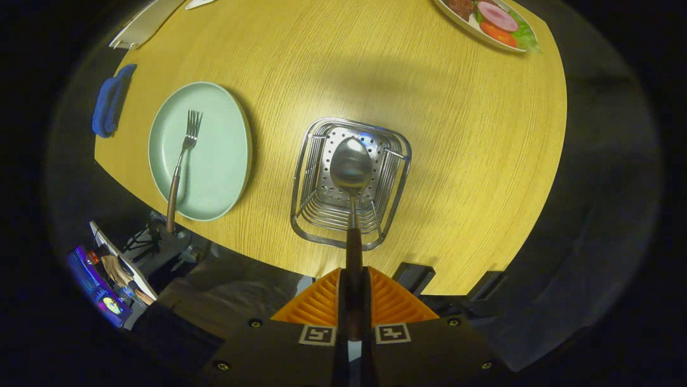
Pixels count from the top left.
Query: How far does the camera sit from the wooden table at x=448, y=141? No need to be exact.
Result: 221 millimeters
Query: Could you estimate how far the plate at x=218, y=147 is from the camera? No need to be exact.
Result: 234 millimeters
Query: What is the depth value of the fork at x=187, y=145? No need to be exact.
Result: 229 millimeters
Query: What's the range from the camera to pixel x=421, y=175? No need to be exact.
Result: 236 millimeters
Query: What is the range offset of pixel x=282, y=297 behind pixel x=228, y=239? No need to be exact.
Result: 182 millimeters
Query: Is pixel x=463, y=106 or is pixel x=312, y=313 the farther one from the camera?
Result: Pixel x=463, y=106
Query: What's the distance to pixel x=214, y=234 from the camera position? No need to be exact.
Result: 280 millimeters
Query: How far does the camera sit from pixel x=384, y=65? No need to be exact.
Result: 198 millimeters
